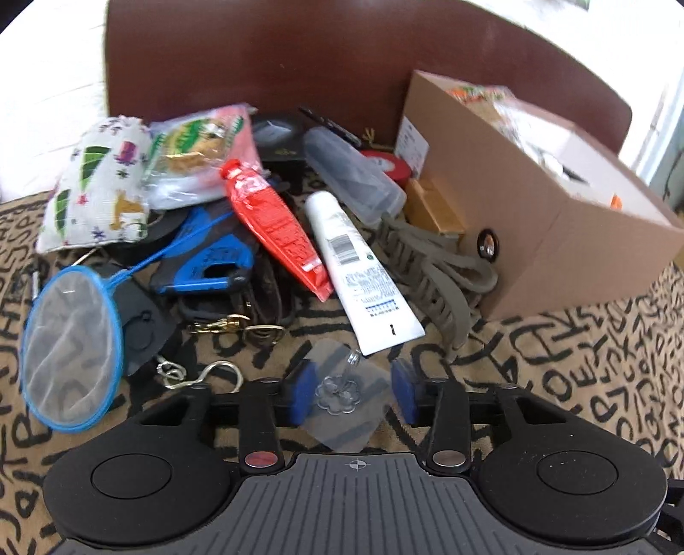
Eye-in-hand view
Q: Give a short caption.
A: Gripper facing assorted items on a patterned cloth
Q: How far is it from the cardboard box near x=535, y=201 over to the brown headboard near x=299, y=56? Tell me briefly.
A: That's roughly 280mm.
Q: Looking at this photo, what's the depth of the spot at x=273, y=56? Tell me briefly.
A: Roughly 265mm.
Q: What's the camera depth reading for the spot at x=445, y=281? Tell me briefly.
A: The camera is 195mm from the spot at x=445, y=281.
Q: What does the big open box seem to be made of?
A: It seems to be made of cardboard.
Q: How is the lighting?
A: Bright, with an overexposed background.
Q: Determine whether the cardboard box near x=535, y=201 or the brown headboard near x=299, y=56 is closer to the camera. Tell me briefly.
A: The cardboard box is closer to the camera.
